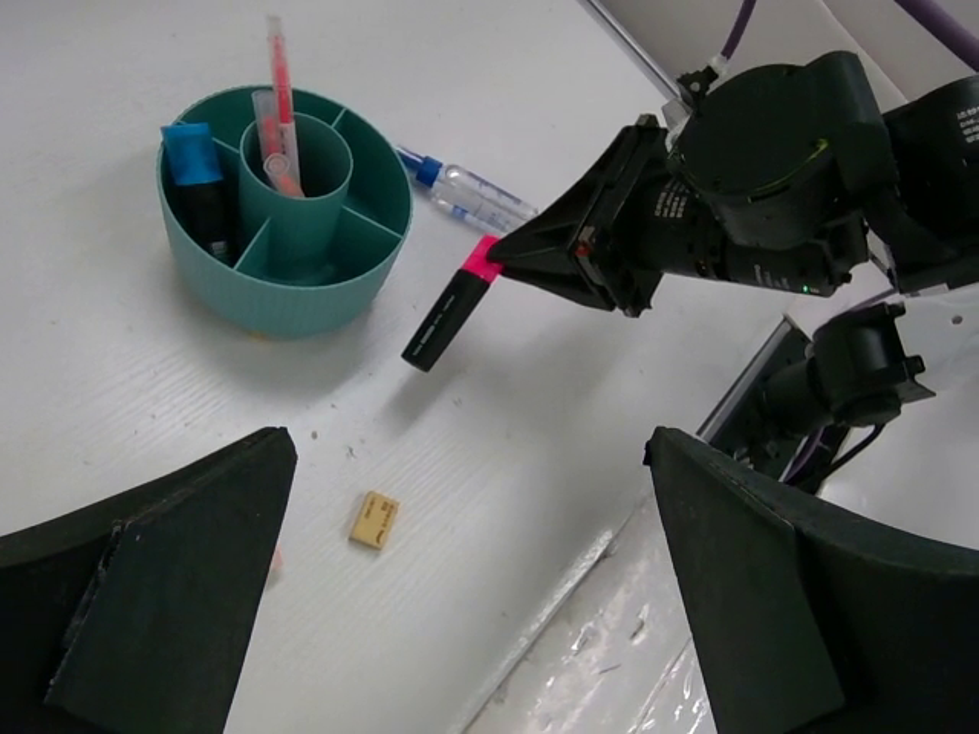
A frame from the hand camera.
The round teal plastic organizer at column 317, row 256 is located 11.1in from the end effector's fingertips.
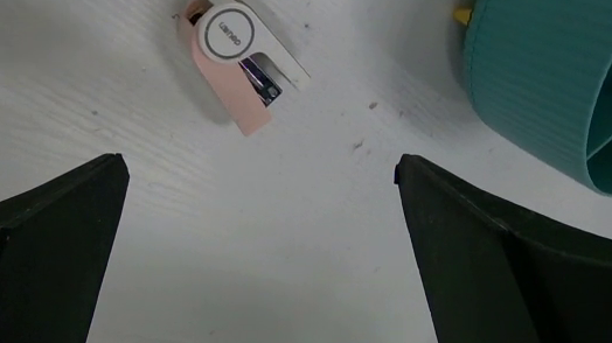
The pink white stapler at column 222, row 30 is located 2.3in from the end effector's fingertips.
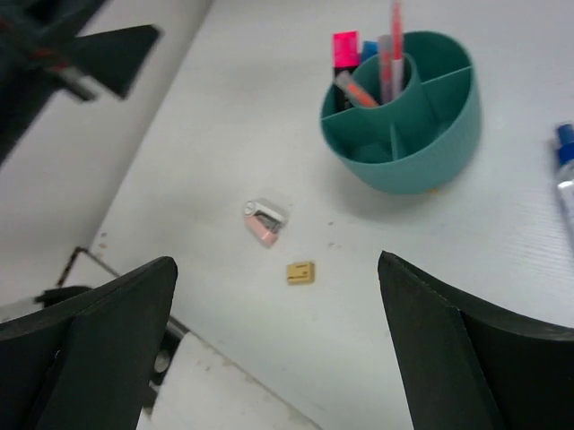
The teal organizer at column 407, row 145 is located 9.9in from the end effector's fingertips.
